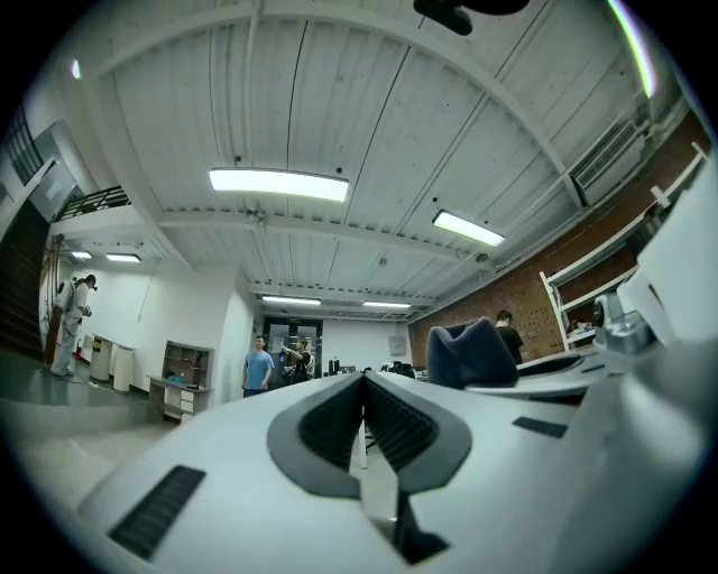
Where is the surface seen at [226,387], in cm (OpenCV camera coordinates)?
(-223.2, 163.1, 212.2)

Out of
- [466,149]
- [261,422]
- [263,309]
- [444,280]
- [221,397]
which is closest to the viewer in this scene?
[261,422]

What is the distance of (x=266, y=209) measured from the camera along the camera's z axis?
1.772 m

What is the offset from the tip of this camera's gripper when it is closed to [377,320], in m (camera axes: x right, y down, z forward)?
(0.481, 0.871, 4.846)

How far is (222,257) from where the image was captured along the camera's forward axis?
2.481 metres

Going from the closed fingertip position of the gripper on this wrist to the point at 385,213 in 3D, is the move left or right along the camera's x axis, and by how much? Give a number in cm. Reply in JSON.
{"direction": "right", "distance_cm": 29.1}

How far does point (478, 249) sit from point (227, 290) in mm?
4414

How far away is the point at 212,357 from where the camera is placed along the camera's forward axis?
1.941m

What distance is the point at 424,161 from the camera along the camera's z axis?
1.364m

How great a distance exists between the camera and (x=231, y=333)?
250.9cm

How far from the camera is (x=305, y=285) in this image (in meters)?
3.596

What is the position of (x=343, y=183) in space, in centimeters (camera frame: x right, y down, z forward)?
(-13.4, -82.4, 118.6)

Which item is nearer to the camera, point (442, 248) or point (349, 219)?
point (349, 219)

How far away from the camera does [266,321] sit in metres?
4.455

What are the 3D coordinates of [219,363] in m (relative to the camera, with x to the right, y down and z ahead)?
(-2.171, 1.149, 2.020)

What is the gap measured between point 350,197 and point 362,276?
70.51 inches

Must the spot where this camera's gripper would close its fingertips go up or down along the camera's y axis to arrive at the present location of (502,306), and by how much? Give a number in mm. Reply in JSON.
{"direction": "down", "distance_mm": 290}

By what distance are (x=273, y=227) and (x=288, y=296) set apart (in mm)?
1694

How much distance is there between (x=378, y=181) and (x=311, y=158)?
703mm

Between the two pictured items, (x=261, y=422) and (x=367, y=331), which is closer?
(x=261, y=422)

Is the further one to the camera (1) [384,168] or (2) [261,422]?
(1) [384,168]

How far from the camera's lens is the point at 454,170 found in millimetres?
1416

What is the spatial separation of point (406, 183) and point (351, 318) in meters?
3.869

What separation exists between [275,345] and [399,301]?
361.4cm

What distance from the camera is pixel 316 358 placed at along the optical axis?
431.7 cm

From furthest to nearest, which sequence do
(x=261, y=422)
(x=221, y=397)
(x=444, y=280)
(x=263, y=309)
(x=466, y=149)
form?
(x=263, y=309) → (x=444, y=280) → (x=221, y=397) → (x=466, y=149) → (x=261, y=422)

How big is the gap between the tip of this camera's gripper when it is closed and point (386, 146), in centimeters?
177.4
